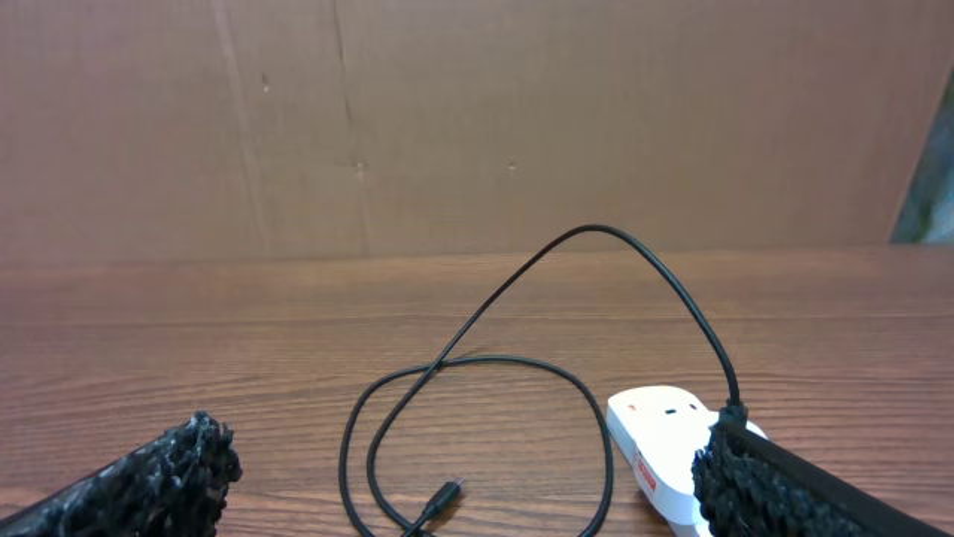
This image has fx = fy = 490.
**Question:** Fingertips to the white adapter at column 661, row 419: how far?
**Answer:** 0.263 m.

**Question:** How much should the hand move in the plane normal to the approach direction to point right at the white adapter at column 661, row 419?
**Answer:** Right: 0.123 m, down: 0.152 m.

